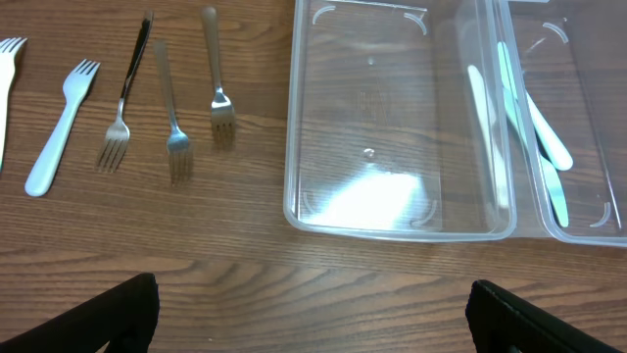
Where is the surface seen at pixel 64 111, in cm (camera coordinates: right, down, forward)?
(-26.8, -7.1, 33.7)

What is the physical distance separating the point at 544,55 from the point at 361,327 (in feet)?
1.352

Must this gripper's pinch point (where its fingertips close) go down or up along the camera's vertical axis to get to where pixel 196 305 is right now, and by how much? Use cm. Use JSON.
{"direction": "down", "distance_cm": 8.8}

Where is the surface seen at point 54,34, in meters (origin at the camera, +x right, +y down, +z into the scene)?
(-0.298, -0.163, 0.361)

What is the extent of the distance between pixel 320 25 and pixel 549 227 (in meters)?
0.325

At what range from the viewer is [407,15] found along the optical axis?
16.12 inches

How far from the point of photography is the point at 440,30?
1.338 feet

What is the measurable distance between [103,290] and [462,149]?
0.402 m

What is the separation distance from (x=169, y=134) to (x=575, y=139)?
0.476 metres

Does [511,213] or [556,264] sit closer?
[511,213]

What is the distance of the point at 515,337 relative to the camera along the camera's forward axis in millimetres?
74

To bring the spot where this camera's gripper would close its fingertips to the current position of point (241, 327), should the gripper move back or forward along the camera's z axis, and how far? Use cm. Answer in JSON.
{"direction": "forward", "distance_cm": 20.4}

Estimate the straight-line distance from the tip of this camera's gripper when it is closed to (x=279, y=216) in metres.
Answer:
0.237

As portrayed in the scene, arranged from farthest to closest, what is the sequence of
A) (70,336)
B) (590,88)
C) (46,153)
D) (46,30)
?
(590,88)
(46,30)
(46,153)
(70,336)

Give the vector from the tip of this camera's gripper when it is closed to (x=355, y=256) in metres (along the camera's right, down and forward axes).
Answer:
(0.042, 0.047, 0.230)

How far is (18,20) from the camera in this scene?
36.2cm

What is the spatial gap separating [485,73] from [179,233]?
0.404 metres

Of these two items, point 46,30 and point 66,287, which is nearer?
point 66,287

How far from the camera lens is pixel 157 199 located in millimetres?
323

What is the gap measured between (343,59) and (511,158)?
0.708 feet

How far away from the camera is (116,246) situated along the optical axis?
1.009 feet

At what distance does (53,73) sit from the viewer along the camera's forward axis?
0.349 m

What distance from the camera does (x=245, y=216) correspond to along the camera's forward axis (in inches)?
12.84

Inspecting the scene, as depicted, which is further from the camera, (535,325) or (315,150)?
(315,150)

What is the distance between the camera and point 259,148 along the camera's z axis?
0.347 metres

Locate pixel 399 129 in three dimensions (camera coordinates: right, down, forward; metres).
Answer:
(0.097, -0.055, 0.367)

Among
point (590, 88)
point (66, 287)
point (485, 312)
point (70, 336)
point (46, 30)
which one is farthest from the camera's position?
point (590, 88)
